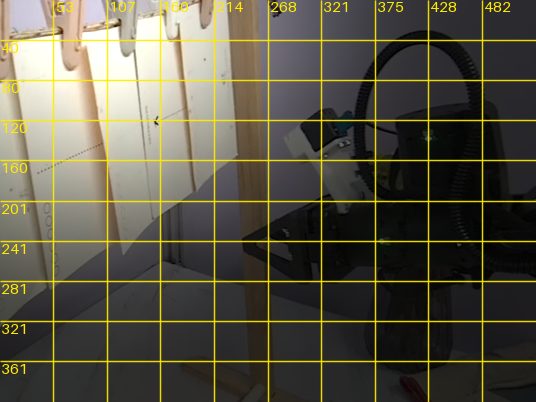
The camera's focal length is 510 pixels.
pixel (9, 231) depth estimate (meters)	0.238
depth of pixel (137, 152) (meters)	0.356
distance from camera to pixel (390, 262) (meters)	0.479
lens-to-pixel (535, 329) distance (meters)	0.818
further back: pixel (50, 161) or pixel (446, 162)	pixel (446, 162)
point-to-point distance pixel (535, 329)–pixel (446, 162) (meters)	0.520
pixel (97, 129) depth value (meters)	0.316
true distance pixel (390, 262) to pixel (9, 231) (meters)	0.333
